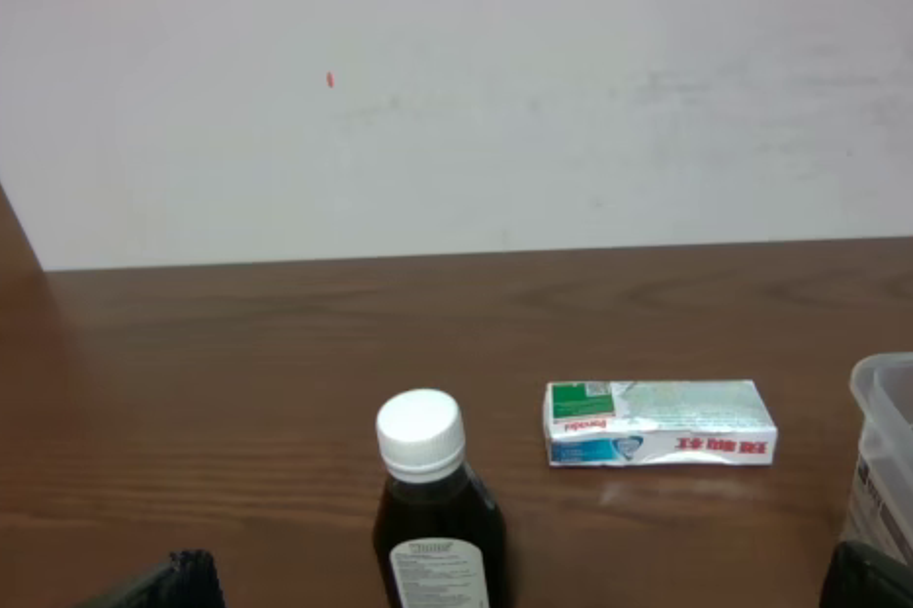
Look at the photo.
**whats closer to the camera the box at (616,423) or the bottle
Format: JSON**
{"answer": "bottle"}

**Grasp planning: width of the box at (616,423), in millimeters? Format: JSON**
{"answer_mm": 46}

**The box at (616,423) — real length, in millimeters? Format: JSON**
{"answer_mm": 120}

**What is the Euclidean distance between the box at (616,423) and the bottle at (438,530), in millimeters? Format: JSON**
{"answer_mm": 135}

